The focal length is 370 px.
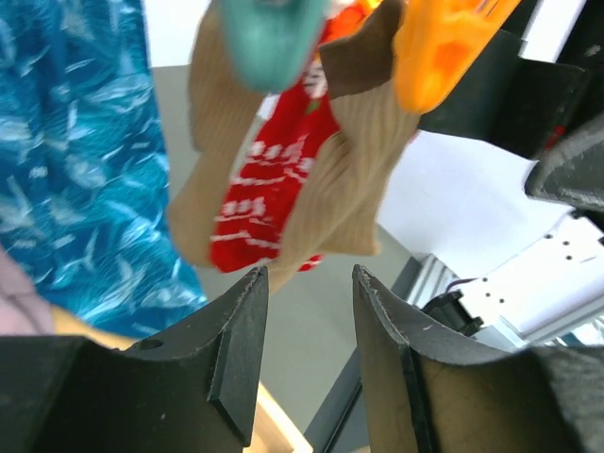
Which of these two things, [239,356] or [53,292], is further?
[53,292]

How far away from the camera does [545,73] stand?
0.20 meters

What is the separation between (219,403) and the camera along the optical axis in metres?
0.07

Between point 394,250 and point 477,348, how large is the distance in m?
0.79

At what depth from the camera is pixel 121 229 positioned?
0.45m

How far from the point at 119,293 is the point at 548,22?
2.226 ft

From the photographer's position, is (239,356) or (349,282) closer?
(239,356)

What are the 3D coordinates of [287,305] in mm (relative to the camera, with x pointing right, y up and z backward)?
(-30, -122, -577)

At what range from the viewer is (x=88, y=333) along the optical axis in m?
0.40

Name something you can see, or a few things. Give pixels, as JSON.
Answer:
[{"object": "tan sock", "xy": [354, 170]}, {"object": "red sock", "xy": [260, 213]}, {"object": "blue patterned fabric", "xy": [76, 170]}, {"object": "orange peg", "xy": [444, 47]}, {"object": "teal peg", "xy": [273, 39]}]

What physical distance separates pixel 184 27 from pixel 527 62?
2.646 feet

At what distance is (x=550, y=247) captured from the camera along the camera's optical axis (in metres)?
0.49

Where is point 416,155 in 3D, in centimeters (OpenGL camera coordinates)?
(23.4, 15.3, -78.4)

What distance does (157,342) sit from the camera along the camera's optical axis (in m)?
0.07

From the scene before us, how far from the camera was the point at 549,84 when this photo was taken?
0.20m

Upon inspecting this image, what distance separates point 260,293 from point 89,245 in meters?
0.38

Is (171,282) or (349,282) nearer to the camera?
(171,282)

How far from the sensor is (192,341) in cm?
7.6
